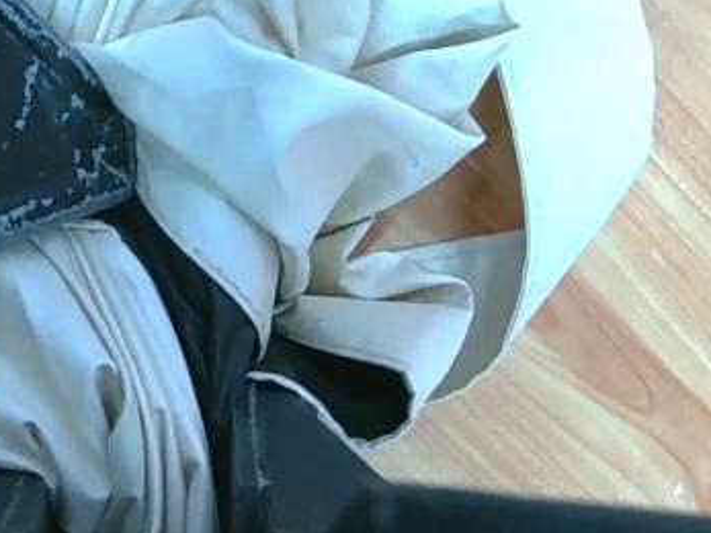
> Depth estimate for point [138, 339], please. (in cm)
9.7 centimeters or so.
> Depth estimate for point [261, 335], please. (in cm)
11.6 centimeters or so.
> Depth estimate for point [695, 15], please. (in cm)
17.6 centimeters or so.
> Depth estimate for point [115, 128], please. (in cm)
10.3 centimeters or so.
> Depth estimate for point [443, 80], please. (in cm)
13.4 centimeters or so.
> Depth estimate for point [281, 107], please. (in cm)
11.1 centimeters or so.
